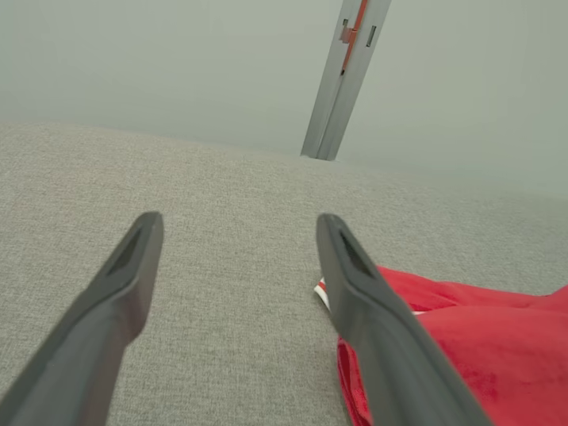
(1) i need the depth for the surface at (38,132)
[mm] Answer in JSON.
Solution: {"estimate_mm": 387}
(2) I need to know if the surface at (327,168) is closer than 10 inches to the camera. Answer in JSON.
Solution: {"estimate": false}
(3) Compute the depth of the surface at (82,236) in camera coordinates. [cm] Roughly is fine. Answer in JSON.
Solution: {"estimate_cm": 26}
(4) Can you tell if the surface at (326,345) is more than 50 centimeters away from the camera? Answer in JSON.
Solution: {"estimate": false}
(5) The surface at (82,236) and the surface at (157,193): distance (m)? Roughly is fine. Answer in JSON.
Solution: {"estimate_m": 0.08}
